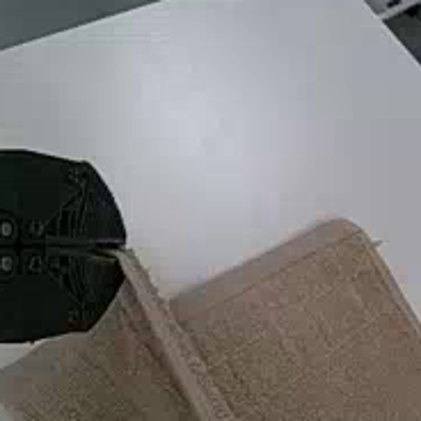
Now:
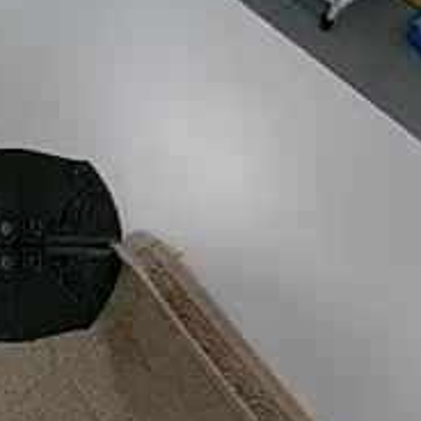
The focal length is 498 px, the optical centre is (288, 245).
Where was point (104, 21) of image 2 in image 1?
[311, 45]
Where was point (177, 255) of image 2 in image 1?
[376, 248]
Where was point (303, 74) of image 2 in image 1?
out of view
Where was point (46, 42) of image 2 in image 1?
[273, 55]
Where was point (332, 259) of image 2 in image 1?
out of view
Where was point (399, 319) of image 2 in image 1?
out of view
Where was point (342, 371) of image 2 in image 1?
out of view
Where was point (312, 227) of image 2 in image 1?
out of view
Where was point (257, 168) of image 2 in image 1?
out of view
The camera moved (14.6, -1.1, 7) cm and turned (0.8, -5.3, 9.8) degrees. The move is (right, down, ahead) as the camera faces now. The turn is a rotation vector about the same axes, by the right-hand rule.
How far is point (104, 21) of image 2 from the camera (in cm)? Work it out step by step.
In image 1: (311, 45)
Lens distortion: small
With the camera's turn undone = (311, 45) rotated by (-0.8, 5.3, -9.8) degrees = (323, 47)
Disparity in x = 323 - 104 = 219 px
Pixels from centre = 323 - 288 = 35 px
Depth = (focal length × move right - pixels from centre × move ahead) / disparity = (498 × 14.6 - 35 × 7) / 219 = (7270.8 - 245) / 219 = 7025.8 / 219 = 32.1 cm
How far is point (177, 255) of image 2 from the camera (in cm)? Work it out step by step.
In image 1: (376, 248)
Lens distortion: small
With the camera's turn undone = (376, 248) rotated by (-0.8, 5.3, -9.8) degrees = (424, 236)
Disparity in x = 424 - 177 = 247 px
Pixels from centre = 424 - 288 = 136 px
Depth = (focal length × move right - pixels from centre × move ahead) / disparity = (498 × 14.6 - 136 × 7) / 247 = (7270.8 - 952) / 247 = 6318.8 / 247 = 25.6 cm
